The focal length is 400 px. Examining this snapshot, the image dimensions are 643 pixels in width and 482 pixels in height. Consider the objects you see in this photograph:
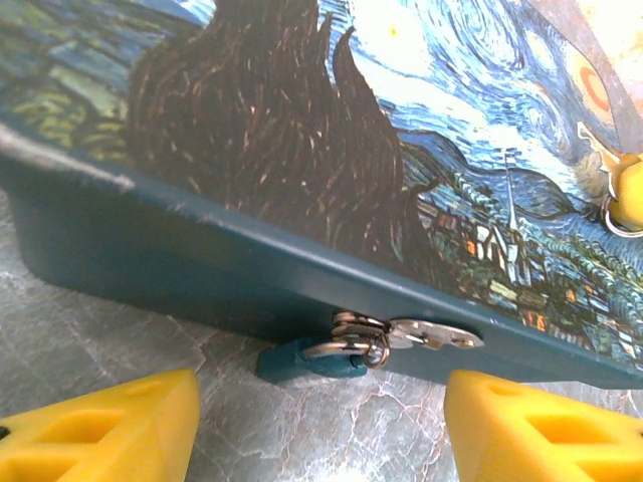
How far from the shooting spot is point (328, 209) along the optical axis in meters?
0.062

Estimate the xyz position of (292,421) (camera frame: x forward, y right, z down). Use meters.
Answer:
(0.126, -0.008, 0.057)

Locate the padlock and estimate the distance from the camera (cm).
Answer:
(301, 358), 10.5 cm

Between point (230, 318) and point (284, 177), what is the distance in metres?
0.062

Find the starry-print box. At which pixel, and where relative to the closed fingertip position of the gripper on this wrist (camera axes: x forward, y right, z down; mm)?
(301, 131), offset (-29, -4, -53)

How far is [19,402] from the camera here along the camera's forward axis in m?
0.093

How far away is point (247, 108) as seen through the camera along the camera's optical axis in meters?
0.060

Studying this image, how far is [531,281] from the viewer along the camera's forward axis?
8.7cm

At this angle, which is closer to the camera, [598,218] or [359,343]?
[359,343]

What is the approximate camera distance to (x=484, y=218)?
84mm

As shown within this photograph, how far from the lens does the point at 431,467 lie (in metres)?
0.148

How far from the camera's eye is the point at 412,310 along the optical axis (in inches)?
2.81

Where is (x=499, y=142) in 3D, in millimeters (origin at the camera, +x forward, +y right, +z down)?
(98, 46, -25)

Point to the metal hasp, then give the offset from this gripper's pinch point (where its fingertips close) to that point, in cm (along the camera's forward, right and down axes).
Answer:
(433, 334), offset (-1.3, 2.3, -1.6)

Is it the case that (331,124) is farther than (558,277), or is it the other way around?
(558,277)

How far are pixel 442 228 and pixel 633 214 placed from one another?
74 millimetres

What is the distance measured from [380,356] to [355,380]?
5.4 centimetres

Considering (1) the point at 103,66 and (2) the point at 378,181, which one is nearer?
(1) the point at 103,66

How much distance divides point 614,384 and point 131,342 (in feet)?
0.437

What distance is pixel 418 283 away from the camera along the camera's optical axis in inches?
2.67
